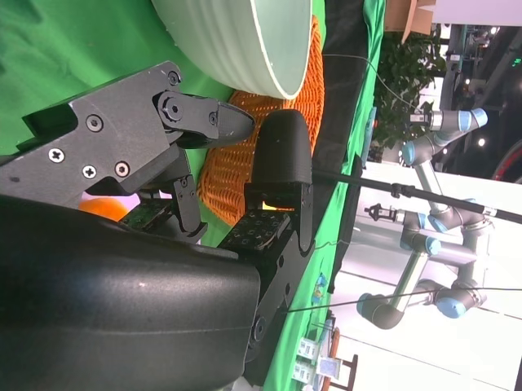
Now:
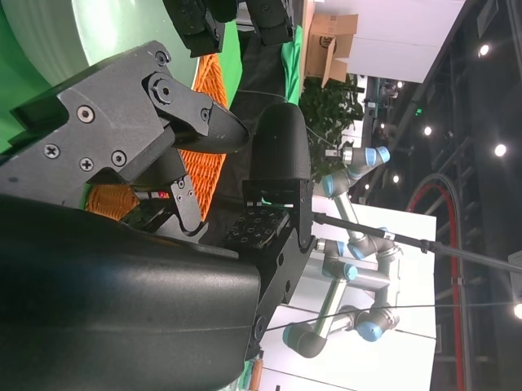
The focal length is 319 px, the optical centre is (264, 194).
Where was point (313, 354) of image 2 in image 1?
[389, 326]
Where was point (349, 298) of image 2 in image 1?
[429, 272]
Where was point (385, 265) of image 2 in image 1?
[472, 240]
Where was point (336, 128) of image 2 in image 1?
[413, 87]
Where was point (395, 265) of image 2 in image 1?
[483, 240]
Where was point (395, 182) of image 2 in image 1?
[481, 145]
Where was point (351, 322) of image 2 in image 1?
[430, 297]
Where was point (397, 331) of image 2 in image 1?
[483, 309]
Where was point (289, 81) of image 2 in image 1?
[373, 40]
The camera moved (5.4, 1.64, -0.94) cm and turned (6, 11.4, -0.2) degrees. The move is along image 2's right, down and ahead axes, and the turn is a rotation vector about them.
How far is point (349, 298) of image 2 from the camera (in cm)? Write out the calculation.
Match in image 1: (429, 272)
Lens distortion: small
Corrected for the turn = (429, 272) rotated by (-6, -11.4, 0.2) degrees = (358, 301)
Shift in x = 358 - 349 = 9 px, too small to triangulate
Depth by eye ~ 179.9 cm
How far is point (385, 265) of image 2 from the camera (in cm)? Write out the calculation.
Match in image 1: (472, 240)
Lens distortion: small
Corrected for the turn = (472, 240) rotated by (-6, -11.4, 0.2) degrees = (394, 269)
Shift in x = 394 - 385 = 9 px, too small to triangulate
Depth by eye ~ 175.5 cm
